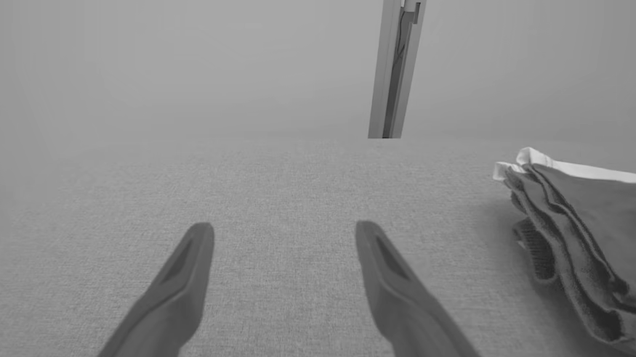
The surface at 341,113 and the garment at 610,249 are 54.6 centimetres apart.
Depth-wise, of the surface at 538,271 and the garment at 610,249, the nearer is the garment at 610,249.
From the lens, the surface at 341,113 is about 70.7 centimetres away.
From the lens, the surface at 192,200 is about 31.8 centimetres away.
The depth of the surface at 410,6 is 62.6 centimetres.
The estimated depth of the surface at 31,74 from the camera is 66.2 centimetres.
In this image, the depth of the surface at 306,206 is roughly 30.9 centimetres.
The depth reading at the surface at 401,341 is 7.4 centimetres.
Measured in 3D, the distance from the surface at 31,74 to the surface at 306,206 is 70.2 centimetres.
